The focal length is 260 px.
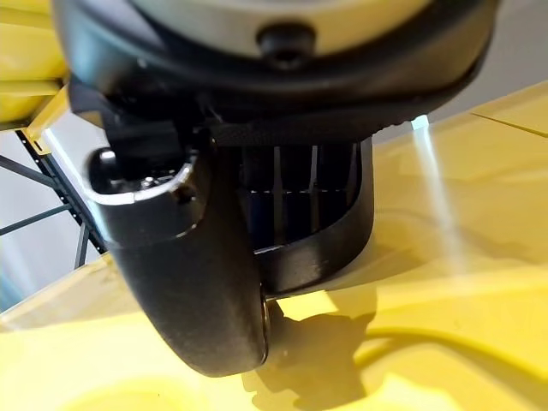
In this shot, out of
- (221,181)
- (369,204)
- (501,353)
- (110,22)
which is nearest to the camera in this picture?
(110,22)

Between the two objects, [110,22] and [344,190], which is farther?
[344,190]

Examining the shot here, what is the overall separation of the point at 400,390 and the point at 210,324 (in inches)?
2.89

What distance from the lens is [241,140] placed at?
0.068 meters

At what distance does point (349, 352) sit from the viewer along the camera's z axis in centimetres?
11.5

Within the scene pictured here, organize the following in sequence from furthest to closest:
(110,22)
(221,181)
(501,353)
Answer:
(501,353), (221,181), (110,22)

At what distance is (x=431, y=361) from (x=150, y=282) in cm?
10.3

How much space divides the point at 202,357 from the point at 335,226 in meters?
0.075

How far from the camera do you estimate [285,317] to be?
0.419 feet

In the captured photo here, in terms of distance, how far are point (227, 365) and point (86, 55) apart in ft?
0.283

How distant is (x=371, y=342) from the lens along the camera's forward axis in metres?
0.112

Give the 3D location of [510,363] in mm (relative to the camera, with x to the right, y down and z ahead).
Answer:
(78, 49, 83)

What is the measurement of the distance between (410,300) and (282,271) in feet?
0.204

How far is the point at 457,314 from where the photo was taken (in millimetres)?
106

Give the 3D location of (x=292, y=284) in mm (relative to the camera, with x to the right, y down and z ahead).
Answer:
(10, 35, 127)

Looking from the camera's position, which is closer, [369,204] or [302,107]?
[302,107]

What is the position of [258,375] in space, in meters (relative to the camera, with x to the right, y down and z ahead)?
(-0.006, 0.073, 0.115)

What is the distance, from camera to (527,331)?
0.089 metres

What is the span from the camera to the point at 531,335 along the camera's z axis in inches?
3.45

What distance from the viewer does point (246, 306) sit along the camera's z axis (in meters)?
0.074

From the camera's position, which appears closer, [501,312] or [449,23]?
[449,23]

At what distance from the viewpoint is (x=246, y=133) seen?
0.206 ft
